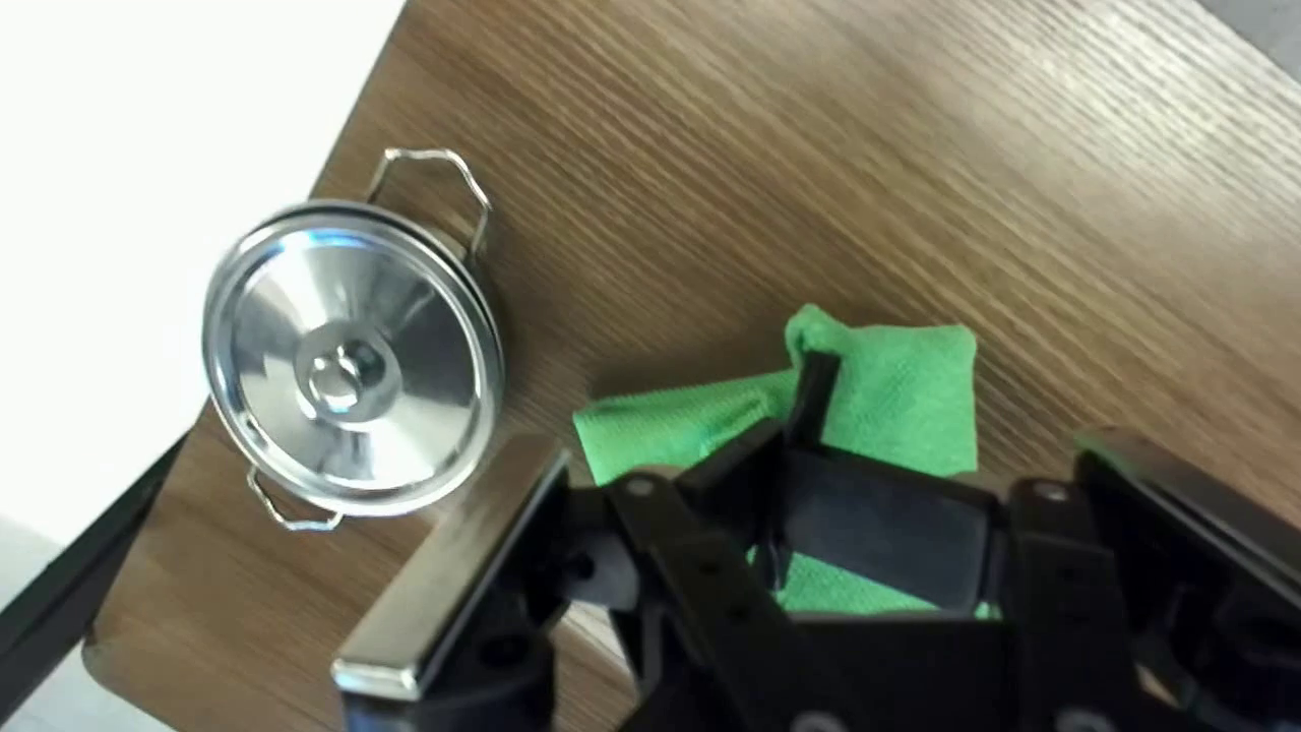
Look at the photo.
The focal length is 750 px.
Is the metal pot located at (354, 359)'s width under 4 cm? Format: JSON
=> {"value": false}
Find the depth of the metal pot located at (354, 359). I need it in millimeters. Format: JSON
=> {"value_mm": 229}
